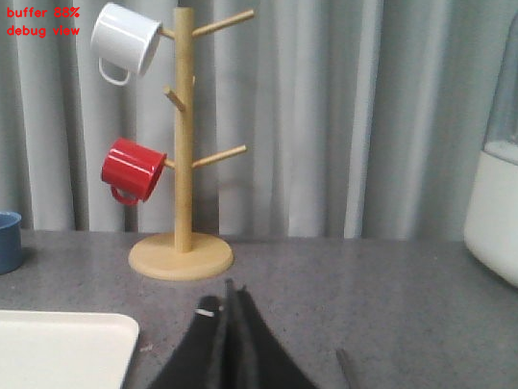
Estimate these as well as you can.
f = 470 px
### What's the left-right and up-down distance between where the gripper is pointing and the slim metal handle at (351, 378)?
Right by 11.8 cm / down by 23.9 cm

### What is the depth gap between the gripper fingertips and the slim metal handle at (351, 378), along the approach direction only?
26.0 cm

